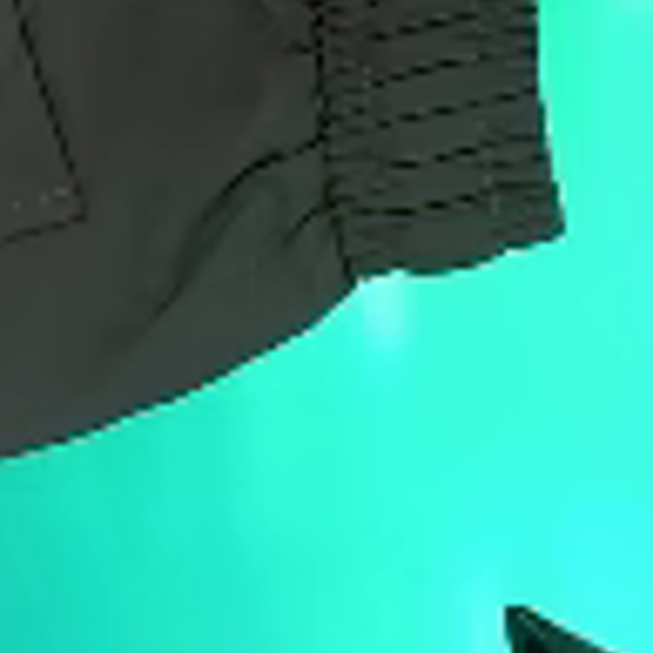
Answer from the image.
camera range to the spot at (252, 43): 383 millimetres
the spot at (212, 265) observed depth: 385 millimetres
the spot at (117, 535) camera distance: 400 millimetres
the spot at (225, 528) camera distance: 391 millimetres
